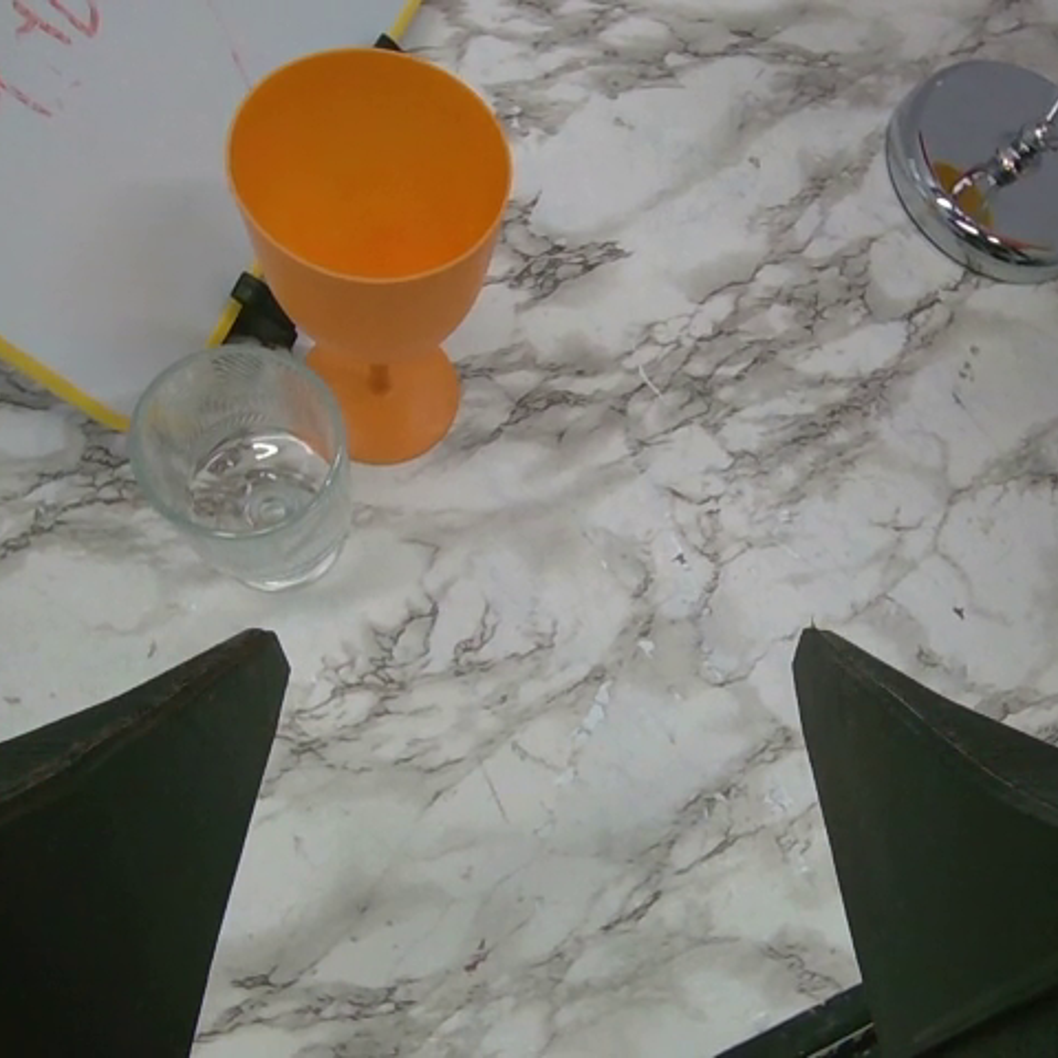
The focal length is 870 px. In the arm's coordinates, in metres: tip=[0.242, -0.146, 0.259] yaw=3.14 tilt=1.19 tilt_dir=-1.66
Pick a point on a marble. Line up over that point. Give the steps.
Marble: at (750, 419)
Spot straight below the gripper: (447, 747)
Gap right in the picture ~ 0.150 m
Gap up in the picture ~ 0.169 m
Picture right, in the arm's axes = (cos(yaw), sin(yaw)) = (cos(3.14), sin(3.14)) = (-1.000, 0.002)
Picture up, in the arm's axes = (-sin(yaw), cos(yaw)) = (-0.002, -1.000)
Move = gap right * picture right + gap up * picture up = 0.150 * (-1.000, 0.002) + 0.169 * (-0.002, -1.000) = (-0.150, -0.169) m
Target = tip + move = (0.242, -0.146) + (-0.150, -0.169) = (0.092, -0.315) m
Distance to move = sqrt((-0.150)**2 + (-0.169)**2) = 0.226 m
Lined up before the move (within 0.02 m)? 0.226 >= 0.02, so no
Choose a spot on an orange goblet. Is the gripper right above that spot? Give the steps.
Orange goblet: at (366, 159)
Spot straight below the gripper: (447, 747)
Gap right in the picture ~ -0.045 m
Gap up in the picture ~ 0.190 m
Picture right, in the arm's axes = (cos(yaw), sin(yaw)) = (cos(3.14), sin(3.14)) = (-1.000, 0.002)
Picture up, in the arm's axes = (-sin(yaw), cos(yaw)) = (-0.002, -1.000)
Move = gap right * picture right + gap up * picture up = -0.045 * (-1.000, 0.002) + 0.190 * (-0.002, -1.000) = (0.045, -0.190) m
Target = tip + move = (0.242, -0.146) + (0.045, -0.190) = (0.287, -0.336) m
Distance to move = sqrt(0.045**2 + (-0.190)**2) = 0.195 m
Lined up (within 0.02 m)? 0.195 >= 0.02, so no
